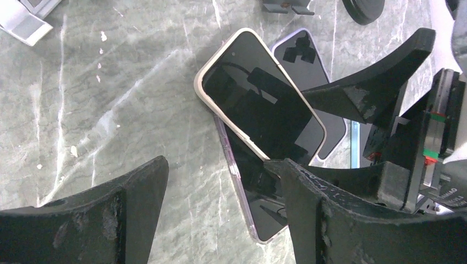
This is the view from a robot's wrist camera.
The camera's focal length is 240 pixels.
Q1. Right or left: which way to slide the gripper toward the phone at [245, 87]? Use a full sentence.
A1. From the hand's current position, the phone at [245, 87] is to the right.

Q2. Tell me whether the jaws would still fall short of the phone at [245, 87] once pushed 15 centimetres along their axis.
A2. No

